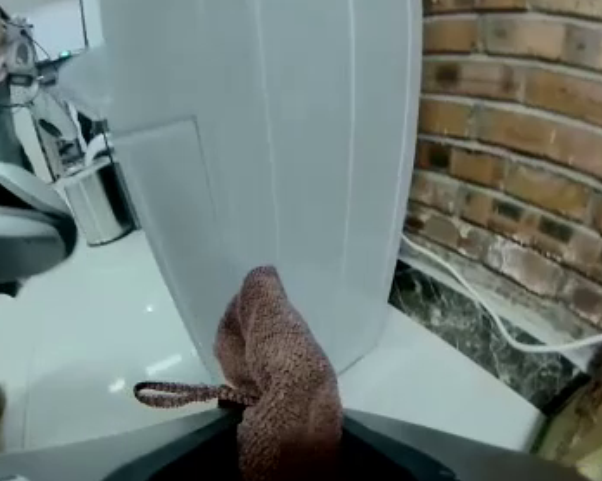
farther item, the spot at column 331, row 215 vs the spot at column 374, row 384 = the spot at column 374, row 384
estimated depth of the spot at column 83, row 260 = 0.815 meters
d(the spot at column 474, row 239, the spot at column 113, row 198) = 1.162 meters
farther from viewpoint the spot at column 474, row 239 vs the spot at column 244, row 327 = the spot at column 474, row 239
the spot at column 319, row 225 camera depth = 0.233 meters
measured depth of the spot at column 113, row 198 = 0.906 meters
d(the spot at column 244, row 327, the spot at column 331, row 215) = 0.156 meters
